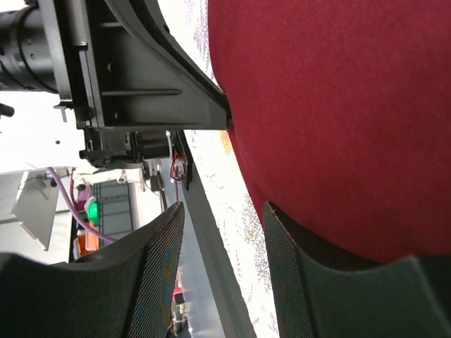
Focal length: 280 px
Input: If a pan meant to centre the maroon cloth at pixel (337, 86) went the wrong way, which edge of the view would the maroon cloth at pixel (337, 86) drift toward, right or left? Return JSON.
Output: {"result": "right"}
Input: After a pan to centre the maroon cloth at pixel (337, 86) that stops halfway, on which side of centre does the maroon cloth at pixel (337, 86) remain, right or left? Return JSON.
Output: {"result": "right"}
